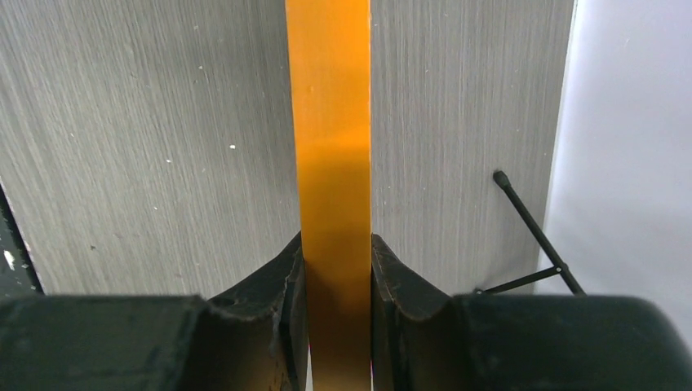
* **camera depth of the surface at x=46, y=77:** 0.287 meters
* **direct distance the surface at x=46, y=77–the surface at x=441, y=226:** 0.477 meters
* **deeper of the surface at x=614, y=73 and the surface at x=38, y=25:** The surface at x=614, y=73
* **the surface at x=46, y=187 depth value:** 0.307 meters
* **the surface at x=529, y=167 distance from viewpoint:** 0.576 meters
* **camera depth of the surface at x=441, y=226:** 0.528 meters
* **depth at the surface at x=541, y=179:** 0.600 meters
